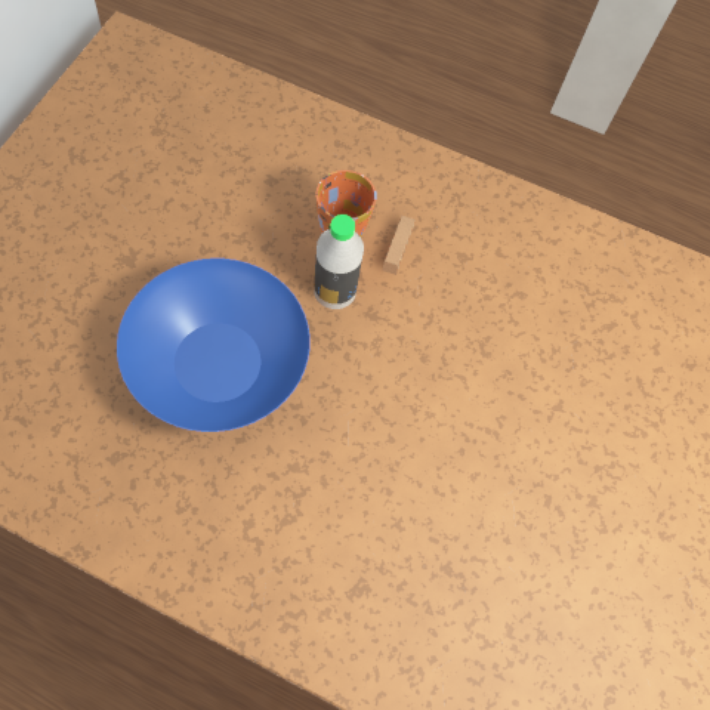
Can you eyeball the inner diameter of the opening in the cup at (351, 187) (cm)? 7
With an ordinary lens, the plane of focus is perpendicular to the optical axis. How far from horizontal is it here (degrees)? 25
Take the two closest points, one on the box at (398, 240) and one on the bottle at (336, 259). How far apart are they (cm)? 5
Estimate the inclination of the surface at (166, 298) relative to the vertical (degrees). 43
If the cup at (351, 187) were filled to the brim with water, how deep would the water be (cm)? 11
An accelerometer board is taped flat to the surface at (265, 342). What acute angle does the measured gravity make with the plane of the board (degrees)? 55
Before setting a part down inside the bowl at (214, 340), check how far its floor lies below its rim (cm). 6
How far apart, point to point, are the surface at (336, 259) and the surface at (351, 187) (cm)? 14
